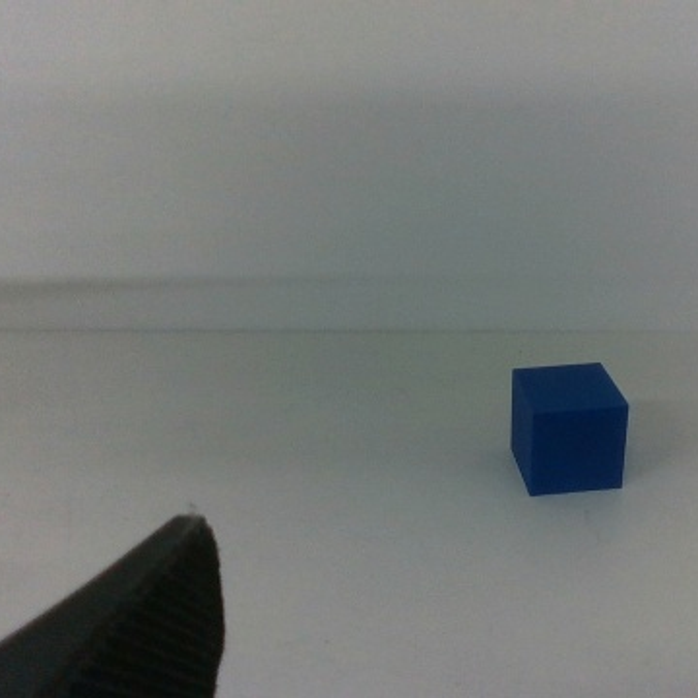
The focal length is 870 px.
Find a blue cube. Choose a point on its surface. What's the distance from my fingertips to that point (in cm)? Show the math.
Where the fingertips would meet: at (483, 589), depth ≈ 11.9 cm
Blue cube: at (569, 406), depth ≈ 43.8 cm
Forward = object depth − fingertip depth = 43.8 − 11.9 = 31.9 cm
Right of the fingertips ≈ 6.3 cm
Down from the fingertips ≈ -0.6 cm
Total distance = √(forward² + right² + down²) = √(31.9² + 6.3² + (-0.6)²) = 32.5 cm
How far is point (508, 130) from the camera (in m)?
0.586
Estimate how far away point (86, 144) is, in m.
0.599
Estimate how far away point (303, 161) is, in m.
0.599
